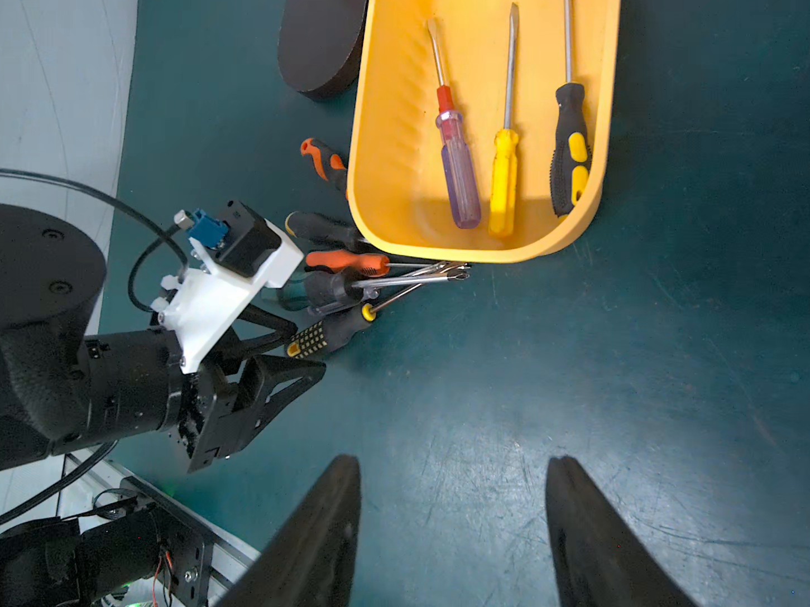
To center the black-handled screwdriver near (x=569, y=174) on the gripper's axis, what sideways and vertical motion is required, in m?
Shift 0.078 metres right and 0.034 metres up.
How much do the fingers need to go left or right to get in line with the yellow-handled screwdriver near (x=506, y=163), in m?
Around 0.045 metres right.
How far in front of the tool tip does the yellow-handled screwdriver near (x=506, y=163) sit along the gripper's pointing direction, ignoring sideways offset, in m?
It's 0.196 metres.
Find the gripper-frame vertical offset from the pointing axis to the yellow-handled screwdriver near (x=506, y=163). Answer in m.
Move 0.033 metres up.
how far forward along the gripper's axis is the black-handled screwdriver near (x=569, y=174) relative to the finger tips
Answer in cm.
16.5 centimetres from the fingertips.
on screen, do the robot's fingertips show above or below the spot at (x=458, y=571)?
In the picture, the robot's fingertips are above the spot at (x=458, y=571).
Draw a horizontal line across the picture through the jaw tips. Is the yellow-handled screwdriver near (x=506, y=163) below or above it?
The yellow-handled screwdriver near (x=506, y=163) appears above the jaw tips in the picture.
